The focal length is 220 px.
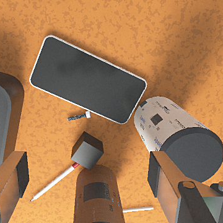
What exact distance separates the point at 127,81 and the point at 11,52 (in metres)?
0.162

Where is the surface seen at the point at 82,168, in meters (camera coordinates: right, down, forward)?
(-0.048, 0.093, 0.348)

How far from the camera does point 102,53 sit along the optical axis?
0.293 m

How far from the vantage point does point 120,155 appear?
1.140ft

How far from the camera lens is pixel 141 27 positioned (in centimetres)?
28.8

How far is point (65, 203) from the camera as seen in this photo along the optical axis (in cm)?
36.8

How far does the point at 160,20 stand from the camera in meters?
0.288

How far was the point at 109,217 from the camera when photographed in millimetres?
247

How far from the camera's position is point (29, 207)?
14.30 inches

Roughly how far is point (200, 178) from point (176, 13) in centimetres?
20.3

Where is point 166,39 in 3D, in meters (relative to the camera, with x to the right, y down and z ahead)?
(0.072, -0.097, 0.297)

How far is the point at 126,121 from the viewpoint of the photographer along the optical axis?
321 mm
